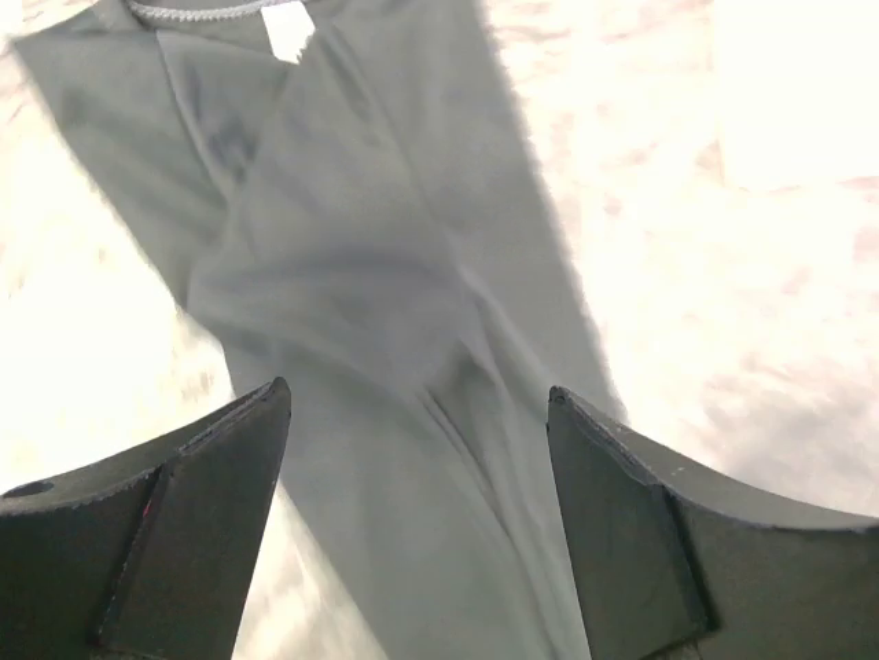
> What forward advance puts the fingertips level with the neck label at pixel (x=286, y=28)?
21.0 centimetres
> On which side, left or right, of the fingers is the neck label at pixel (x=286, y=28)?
Left
